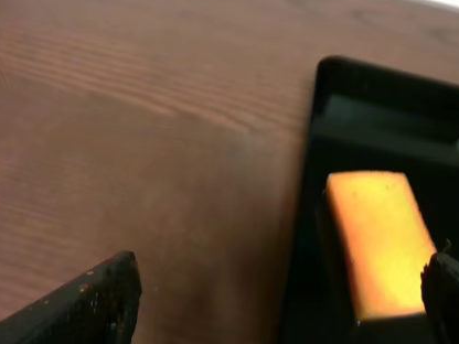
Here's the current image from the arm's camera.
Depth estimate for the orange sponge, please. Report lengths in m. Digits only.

0.219

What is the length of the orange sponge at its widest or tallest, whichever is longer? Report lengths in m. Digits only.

0.095

